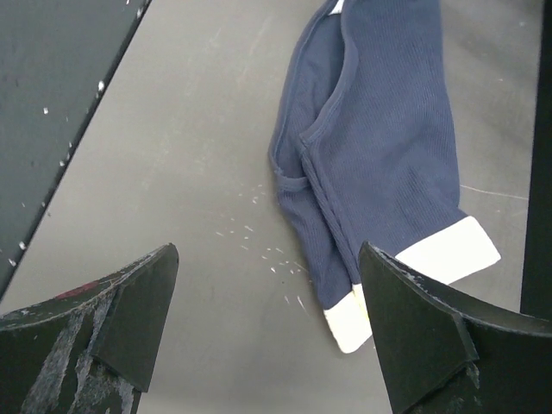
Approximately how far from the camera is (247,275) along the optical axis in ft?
0.736

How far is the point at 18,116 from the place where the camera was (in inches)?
7.33

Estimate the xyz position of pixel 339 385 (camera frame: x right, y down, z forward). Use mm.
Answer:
(46, 126, 241)

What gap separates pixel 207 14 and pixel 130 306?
20.1cm

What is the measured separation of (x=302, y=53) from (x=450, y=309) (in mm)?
213

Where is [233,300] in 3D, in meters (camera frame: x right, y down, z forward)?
(-0.028, 0.059, 0.221)

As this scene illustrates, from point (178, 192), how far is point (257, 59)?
107mm

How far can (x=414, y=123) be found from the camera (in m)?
0.256

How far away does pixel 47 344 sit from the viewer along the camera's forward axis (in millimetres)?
64

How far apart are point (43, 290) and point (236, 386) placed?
13.0cm

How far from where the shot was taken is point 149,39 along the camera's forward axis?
0.695ft

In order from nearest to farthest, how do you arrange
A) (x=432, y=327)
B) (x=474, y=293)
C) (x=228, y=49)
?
(x=432, y=327), (x=228, y=49), (x=474, y=293)

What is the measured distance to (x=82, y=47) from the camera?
198 mm

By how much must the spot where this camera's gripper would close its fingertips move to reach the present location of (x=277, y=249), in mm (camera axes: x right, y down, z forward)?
(5, 7, 83)

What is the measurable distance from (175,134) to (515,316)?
0.196 m

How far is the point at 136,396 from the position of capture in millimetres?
107

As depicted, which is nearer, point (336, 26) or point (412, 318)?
point (412, 318)

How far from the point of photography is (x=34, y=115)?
189 millimetres

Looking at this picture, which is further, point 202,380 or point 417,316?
point 202,380

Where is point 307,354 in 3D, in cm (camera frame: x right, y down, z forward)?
(2.2, 10.1, 23.5)

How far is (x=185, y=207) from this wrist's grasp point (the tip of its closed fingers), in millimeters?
87

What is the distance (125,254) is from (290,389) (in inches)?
5.59

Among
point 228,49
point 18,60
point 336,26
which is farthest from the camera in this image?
point 336,26

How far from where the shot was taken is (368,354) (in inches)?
9.82

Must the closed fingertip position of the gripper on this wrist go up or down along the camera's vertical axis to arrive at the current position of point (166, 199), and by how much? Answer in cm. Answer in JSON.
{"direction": "up", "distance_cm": 2.7}

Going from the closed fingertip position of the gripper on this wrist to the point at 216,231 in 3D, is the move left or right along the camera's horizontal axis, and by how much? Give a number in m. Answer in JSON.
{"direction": "left", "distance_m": 0.035}

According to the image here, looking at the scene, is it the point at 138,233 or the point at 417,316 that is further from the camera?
the point at 138,233
